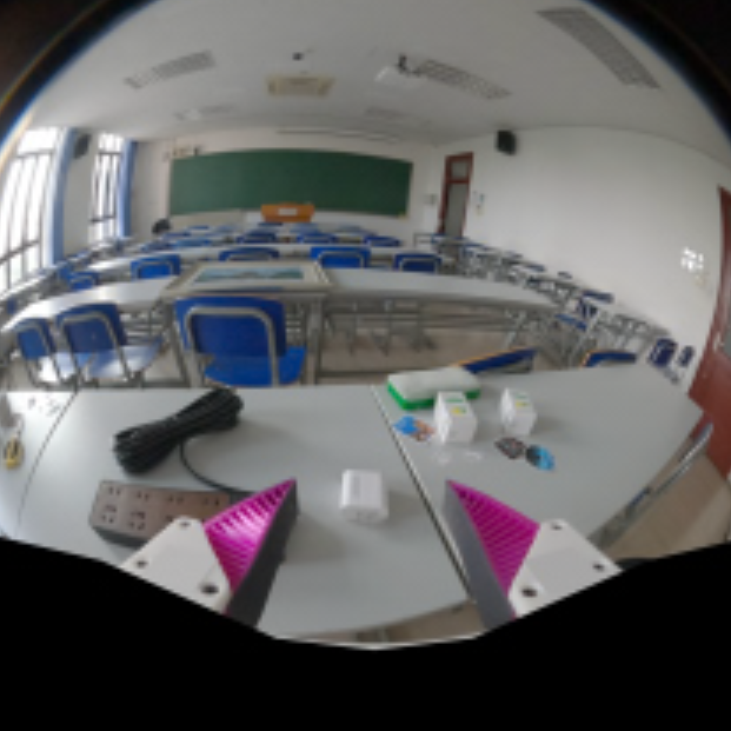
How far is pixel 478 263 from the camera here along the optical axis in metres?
4.467

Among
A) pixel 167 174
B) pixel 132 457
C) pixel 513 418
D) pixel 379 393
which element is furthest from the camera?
pixel 167 174

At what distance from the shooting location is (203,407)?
372 millimetres

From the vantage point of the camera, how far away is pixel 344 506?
0.294 m

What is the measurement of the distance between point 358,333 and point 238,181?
5234 mm

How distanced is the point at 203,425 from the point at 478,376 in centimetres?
52.4

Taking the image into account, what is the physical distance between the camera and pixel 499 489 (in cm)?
35.4

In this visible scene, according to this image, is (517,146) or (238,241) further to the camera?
(517,146)

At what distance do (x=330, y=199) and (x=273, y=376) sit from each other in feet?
21.007

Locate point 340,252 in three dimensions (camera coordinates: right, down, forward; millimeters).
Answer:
(-158, -708, 1846)

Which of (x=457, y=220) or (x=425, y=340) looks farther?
(x=457, y=220)

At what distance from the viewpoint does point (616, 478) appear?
0.357 metres

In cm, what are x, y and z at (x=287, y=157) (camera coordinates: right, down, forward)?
(-171.0, -449.5, 539.6)

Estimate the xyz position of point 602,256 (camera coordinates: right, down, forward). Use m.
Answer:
(2.852, -1.348, 2.729)

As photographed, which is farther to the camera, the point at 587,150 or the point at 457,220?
the point at 457,220

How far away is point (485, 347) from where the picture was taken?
9.232ft

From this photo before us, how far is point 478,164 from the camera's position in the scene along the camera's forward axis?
15.584 feet

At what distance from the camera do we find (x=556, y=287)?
2.973m

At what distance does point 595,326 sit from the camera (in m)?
2.159

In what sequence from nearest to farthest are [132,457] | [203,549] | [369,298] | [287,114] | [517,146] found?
[203,549] → [132,457] → [369,298] → [517,146] → [287,114]

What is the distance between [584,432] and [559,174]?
4.465 meters

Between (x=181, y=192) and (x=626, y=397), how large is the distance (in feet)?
24.580

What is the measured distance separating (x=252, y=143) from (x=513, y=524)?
7.359 m
